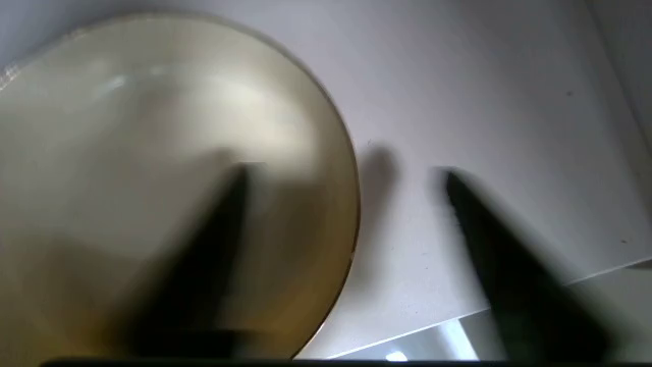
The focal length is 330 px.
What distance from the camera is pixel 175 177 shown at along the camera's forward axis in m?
0.179

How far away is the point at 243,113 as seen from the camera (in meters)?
0.185

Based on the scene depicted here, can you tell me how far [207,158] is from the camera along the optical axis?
0.186 metres

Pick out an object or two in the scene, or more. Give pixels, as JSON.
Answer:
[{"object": "small bowl", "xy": [153, 173]}]

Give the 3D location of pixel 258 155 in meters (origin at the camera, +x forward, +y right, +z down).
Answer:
(0.185, -0.037, -0.015)

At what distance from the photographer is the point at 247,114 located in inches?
7.30

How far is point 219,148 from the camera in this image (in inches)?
7.38

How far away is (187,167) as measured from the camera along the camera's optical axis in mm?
182

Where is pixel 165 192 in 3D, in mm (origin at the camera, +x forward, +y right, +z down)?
(176, -84, 5)

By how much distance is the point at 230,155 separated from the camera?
0.184 metres

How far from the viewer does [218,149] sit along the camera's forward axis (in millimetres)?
187
